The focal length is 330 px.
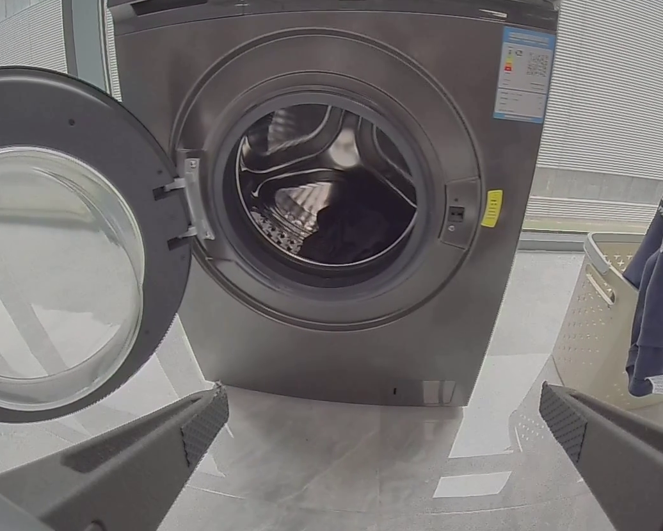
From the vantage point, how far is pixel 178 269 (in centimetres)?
48.1

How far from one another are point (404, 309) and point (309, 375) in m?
0.26

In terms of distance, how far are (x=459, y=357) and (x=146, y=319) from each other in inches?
20.52

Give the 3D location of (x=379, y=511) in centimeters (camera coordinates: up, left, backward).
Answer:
(-43.7, -7.2, -51.7)

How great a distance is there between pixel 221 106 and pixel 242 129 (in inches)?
1.70

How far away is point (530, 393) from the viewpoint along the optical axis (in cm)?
67.5

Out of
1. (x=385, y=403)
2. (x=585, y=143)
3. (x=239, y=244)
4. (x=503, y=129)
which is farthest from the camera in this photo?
(x=585, y=143)

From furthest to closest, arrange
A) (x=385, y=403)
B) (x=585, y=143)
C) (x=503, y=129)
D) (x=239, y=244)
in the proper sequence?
(x=585, y=143)
(x=385, y=403)
(x=239, y=244)
(x=503, y=129)

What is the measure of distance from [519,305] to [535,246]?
15.60 inches

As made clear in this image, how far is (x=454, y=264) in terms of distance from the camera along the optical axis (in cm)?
46.9

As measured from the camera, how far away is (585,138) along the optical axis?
38.64 inches

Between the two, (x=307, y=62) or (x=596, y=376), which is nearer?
(x=307, y=62)

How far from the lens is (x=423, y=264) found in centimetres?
47.9

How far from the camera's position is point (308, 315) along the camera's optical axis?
0.57 m

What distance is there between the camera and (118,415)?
67.6 centimetres

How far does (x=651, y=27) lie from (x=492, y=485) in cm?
157.0

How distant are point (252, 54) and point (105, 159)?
218mm

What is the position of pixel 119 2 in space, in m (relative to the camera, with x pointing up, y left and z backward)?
(0.331, 0.294, -0.322)

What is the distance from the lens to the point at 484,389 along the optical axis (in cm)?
70.6

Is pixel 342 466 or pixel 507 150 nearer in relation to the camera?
pixel 507 150

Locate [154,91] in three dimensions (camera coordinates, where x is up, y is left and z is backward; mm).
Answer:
(231, 252, -399)

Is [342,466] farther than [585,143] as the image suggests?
No

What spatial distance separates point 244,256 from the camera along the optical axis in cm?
52.8
